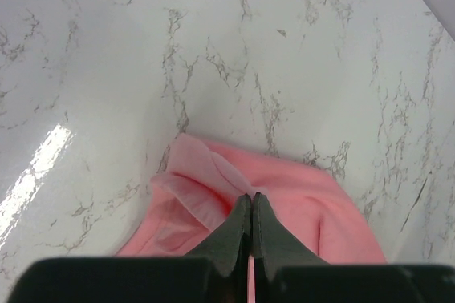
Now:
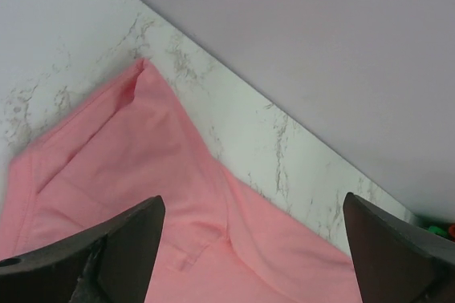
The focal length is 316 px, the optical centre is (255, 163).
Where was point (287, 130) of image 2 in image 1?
[441, 42]
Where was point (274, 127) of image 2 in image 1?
[429, 35]
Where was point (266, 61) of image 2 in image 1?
out of view
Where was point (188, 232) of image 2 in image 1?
[344, 106]
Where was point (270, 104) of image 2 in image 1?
[429, 12]
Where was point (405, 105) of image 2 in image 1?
out of view
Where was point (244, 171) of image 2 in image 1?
[396, 68]
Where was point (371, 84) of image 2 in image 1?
out of view
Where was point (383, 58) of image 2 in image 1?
out of view
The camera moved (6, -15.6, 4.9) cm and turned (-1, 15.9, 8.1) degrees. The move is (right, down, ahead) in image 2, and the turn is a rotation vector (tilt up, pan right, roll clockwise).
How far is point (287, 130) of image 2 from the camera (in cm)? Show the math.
Match in image 1: (441, 42)
Lens distortion: small
Corrected for the turn = (441, 42) rotated by (1, -15.9, -8.1) degrees = (322, 32)
Parallax in y = 32 - 130 = -98 px
Pixels from centre = 32 - 163 = -131 px
Depth = (focal length × move down - pixels from centre × move ahead) / parallax = (316 × (-15.6) - (-131) × 4.9) / (-98) = (-4929.6 - (-641.9)) / (-98) = -4287.7 / (-98) = 43.8 cm
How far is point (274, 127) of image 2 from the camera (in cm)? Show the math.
Match in image 1: (429, 35)
Lens distortion: small
Corrected for the turn = (429, 35) rotated by (1, -15.9, -8.1) degrees = (311, 26)
Parallax in y = 26 - 127 = -101 px
Pixels from centre = 26 - 163 = -137 px
Depth = (focal length × move down - pixels from centre × move ahead) / parallax = (316 × (-15.6) - (-137) × 4.9) / (-101) = (-4929.6 - (-671.3)) / (-101) = -4258.3 / (-101) = 42.2 cm
